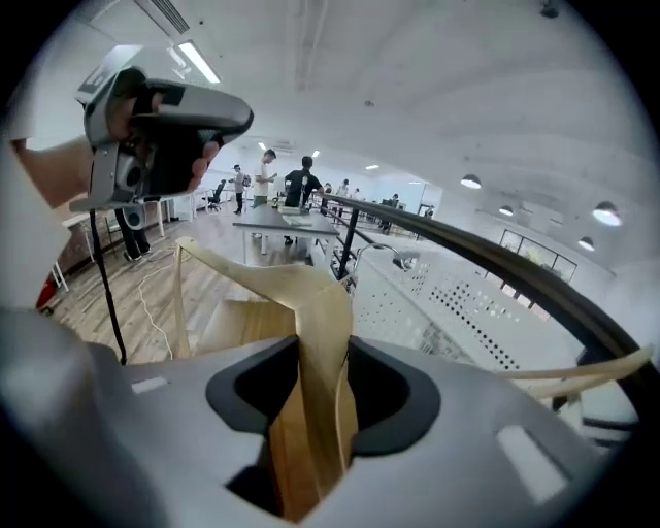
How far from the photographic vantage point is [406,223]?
648 millimetres

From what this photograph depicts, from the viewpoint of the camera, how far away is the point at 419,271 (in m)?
0.34

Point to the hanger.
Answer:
(310, 310)

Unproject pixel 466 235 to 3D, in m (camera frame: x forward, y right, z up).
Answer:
(0.390, 0.444, 0.080)

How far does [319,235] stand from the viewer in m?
1.17

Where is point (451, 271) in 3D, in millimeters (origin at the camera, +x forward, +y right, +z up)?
(310, 296, -26)

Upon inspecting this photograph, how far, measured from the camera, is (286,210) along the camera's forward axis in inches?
63.12

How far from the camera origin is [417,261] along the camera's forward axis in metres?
0.32

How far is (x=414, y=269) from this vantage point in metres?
0.33

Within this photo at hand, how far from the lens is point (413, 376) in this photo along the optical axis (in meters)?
0.05

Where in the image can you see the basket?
(433,300)

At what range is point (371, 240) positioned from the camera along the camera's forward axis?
1.01m
